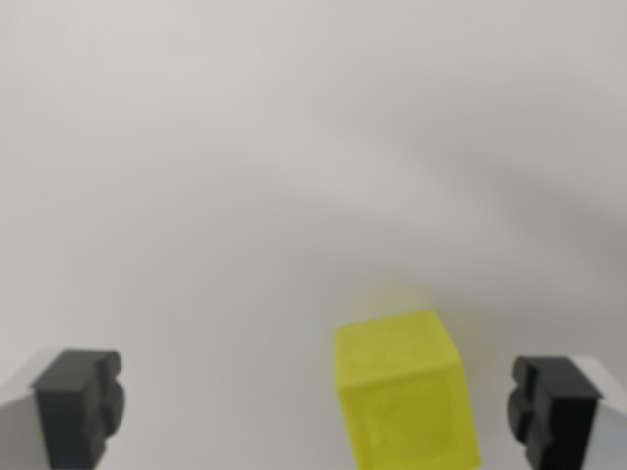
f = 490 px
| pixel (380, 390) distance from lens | 20.6 cm |
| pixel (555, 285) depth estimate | 24.6 cm |
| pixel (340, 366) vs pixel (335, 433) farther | pixel (335, 433) |
